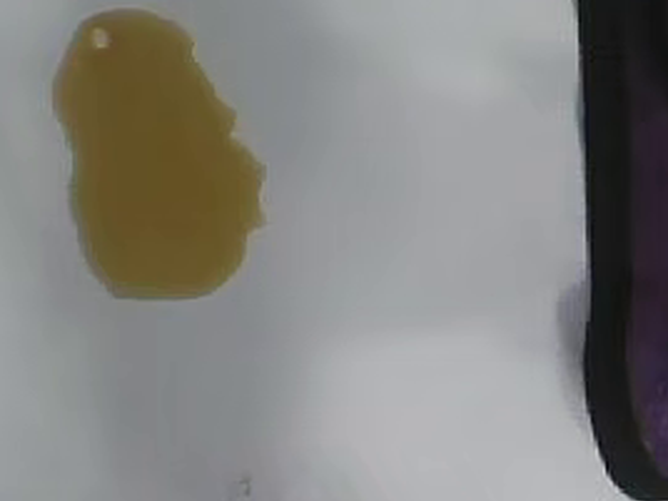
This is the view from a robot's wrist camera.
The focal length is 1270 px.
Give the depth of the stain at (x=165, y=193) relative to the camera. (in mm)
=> 310
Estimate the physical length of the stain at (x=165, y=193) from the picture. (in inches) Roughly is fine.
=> 3
